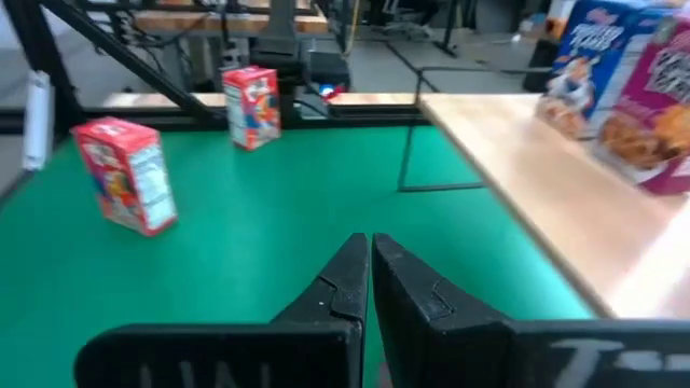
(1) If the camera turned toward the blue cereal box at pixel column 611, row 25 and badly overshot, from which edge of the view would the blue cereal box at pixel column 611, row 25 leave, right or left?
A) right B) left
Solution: B) left
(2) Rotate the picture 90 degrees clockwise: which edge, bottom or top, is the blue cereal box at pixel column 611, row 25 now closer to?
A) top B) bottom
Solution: B) bottom
